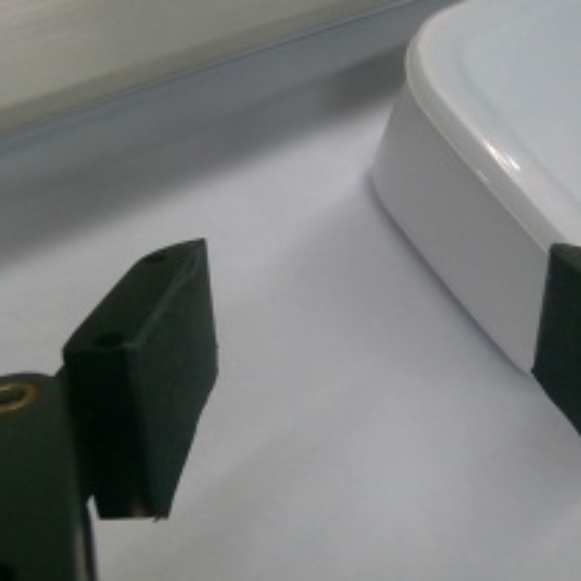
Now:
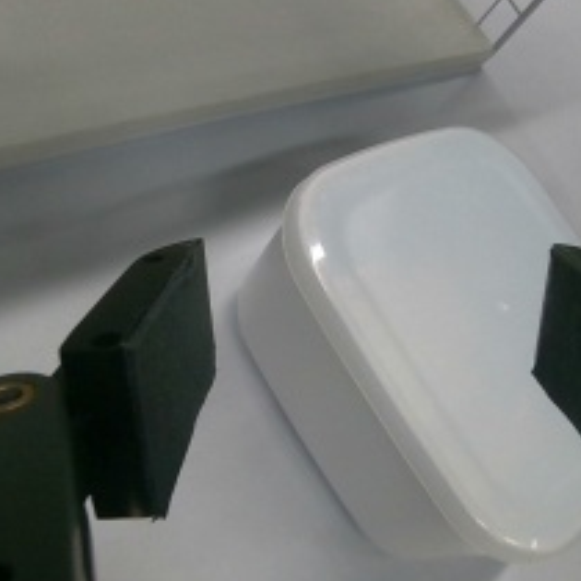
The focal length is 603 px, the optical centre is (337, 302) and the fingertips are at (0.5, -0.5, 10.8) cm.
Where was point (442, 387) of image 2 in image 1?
[579, 189]
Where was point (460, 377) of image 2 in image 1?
out of view
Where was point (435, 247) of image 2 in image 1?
[557, 73]
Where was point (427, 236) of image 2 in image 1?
[548, 64]
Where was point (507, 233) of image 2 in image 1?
out of view
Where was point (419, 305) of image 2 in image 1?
[547, 121]
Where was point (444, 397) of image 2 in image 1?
out of view
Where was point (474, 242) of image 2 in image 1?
out of view
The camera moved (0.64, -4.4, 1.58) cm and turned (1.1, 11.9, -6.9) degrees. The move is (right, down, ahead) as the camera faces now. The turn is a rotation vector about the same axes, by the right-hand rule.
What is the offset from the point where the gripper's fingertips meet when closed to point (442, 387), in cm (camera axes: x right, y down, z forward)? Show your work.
Same point in image 1: (579, 189)
Lens distortion: small
Without the rotation = (579, 189) rotated by (-1.1, -11.9, 6.9) degrees = (453, 228)
Parallax in y = 228 - 387 = -159 px
Pixels from centre = 228 - 302 = -74 px
Depth = (focal length * move down - pixels from centre * move ahead) / parallax = (603 * (-4.4) - (-74) * 1.58) / (-159) = (-2653.2 - (-116.92)) / (-159) = -2536.28 / (-159) = 16.0 cm
Right of the camera = (x - centre x) * depth / focal length = (442 - 337) * 16.0 / 603 = 2.8 cm
Down from the camera = (y - centre y) * depth / focal length = (387 - 302) * 16.0 / 603 = 2.3 cm
From the fingertips = (right, down, depth) - fingertips = (2.8, 2.3, 16.0) - (0.5, -0.5, 10.8) = (2.3, 2.8, 5.2) cm
Would closing now pinch that exact spot? no
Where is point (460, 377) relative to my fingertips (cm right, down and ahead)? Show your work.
Same point in image 1: out of view, so can't triangulate
Depth ≈ 16.4 cm
Right of the camera = (x - centre x) * depth / focal length = (460 - 337) * 16.4 / 603 = 3.3 cm
Down from the camera = (y - centre y) * depth / focal length = (377 - 302) * 16.4 / 603 = 2.0 cm
From the fingertips = (right, down, depth) - fingertips = (3.3, 2.0, 16.4) - (0.5, -0.5, 10.8) = (2.8, 2.5, 5.6) cm
Would closing now pinch that exact spot? no
